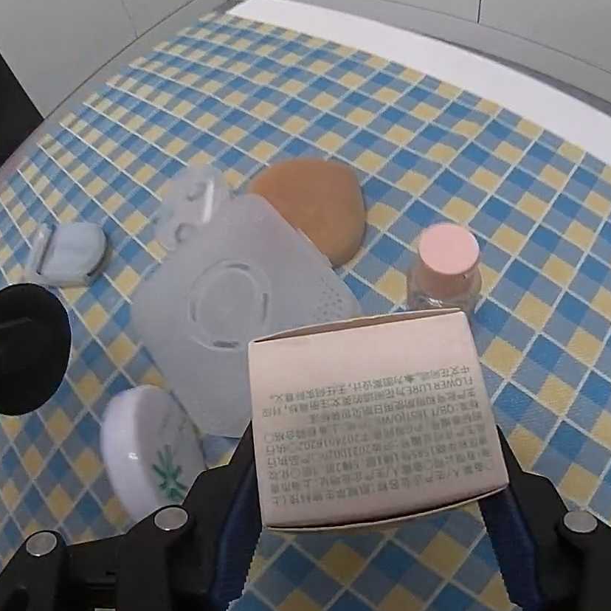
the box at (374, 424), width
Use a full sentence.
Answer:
For the box at (374, 424), the width is 50 mm.
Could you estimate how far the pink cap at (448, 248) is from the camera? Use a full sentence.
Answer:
The range from the camera to the pink cap at (448, 248) is 147 mm.
